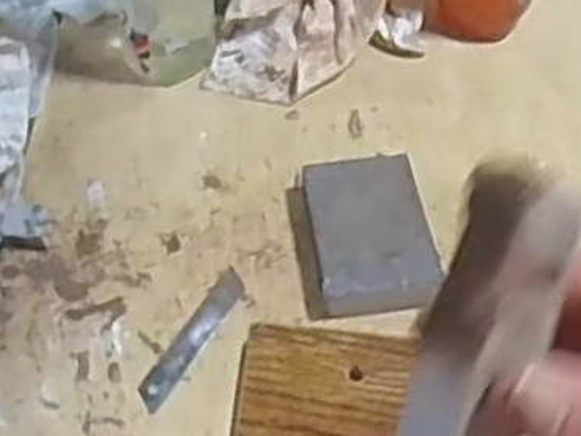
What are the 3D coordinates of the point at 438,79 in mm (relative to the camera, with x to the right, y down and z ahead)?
(106, -100, 679)

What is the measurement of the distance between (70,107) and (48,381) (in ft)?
0.69

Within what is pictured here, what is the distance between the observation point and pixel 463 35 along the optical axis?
2.277 feet

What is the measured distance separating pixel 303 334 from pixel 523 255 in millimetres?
129

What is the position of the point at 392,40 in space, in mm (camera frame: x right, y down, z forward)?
(74, -130, 687)

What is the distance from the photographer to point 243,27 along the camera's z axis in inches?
26.98

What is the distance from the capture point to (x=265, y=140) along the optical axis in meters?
0.65

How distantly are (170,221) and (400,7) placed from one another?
25.2cm

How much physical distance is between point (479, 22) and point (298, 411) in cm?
45.5

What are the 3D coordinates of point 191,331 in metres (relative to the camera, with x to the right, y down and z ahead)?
(-0.059, 0.066, 0.561)

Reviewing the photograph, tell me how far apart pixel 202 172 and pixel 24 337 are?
0.16 metres

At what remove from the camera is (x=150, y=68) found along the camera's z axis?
2.159 ft

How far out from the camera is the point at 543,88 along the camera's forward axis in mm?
674

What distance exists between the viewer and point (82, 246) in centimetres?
59.3

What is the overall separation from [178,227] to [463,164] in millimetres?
191

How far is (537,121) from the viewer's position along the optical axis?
655mm

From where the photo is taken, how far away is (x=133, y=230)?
602 mm

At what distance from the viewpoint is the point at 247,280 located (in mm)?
582
